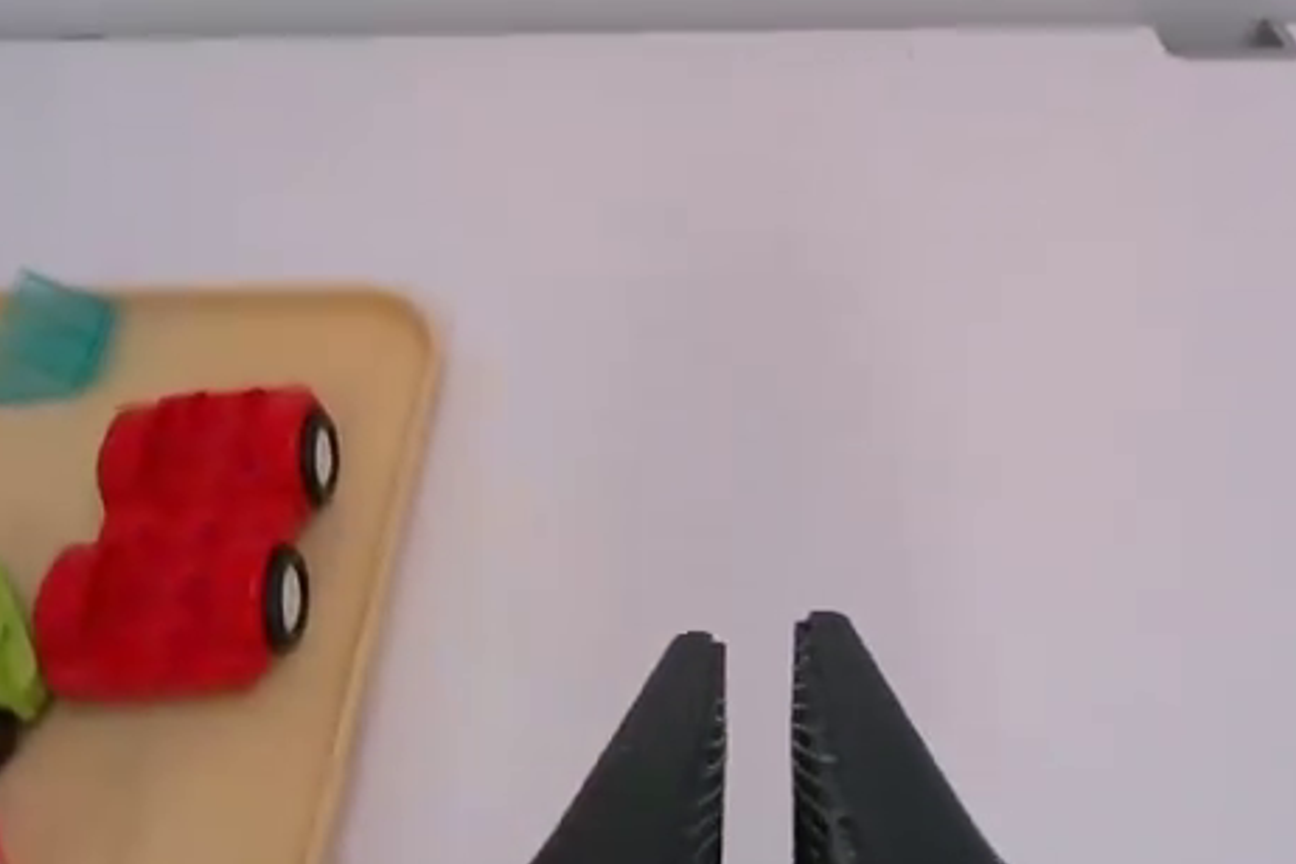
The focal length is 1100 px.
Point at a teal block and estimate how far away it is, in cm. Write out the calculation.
Position in the image: (37, 340)
Edge pixels: (28, 406), (66, 286)
Size in pixels = sqrt((66 - 28)^2 + (406 - 286)^2) = 126 px
Real size: about 4.1 cm
Depth = focal length * real size / size in pixels = 1100 * 4.1 / 126 = 35.8 cm
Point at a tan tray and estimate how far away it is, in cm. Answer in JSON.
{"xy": [388, 416], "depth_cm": 35.2}
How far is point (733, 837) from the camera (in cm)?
26.6
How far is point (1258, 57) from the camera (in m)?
0.53
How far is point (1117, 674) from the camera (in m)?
0.30
